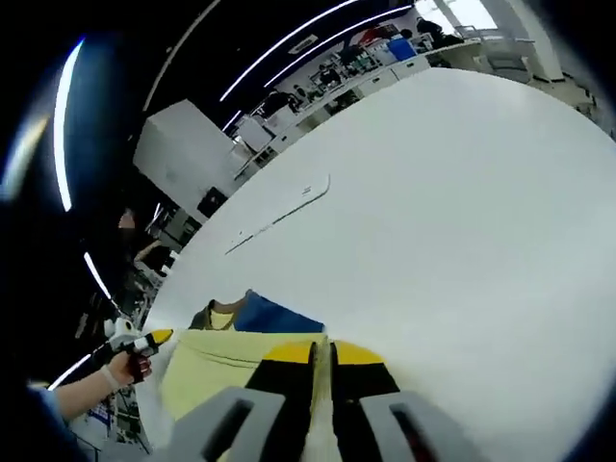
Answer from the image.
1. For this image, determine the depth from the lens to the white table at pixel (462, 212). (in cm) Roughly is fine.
That's 13 cm.
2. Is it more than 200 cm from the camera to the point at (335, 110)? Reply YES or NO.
YES
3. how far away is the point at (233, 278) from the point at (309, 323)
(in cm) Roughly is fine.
Straight line: 22 cm.
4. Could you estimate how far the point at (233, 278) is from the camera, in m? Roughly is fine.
Roughly 0.33 m from the viewpoint.
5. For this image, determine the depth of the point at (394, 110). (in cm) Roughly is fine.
It's 36 cm away.
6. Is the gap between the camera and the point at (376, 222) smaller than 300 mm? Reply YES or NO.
YES
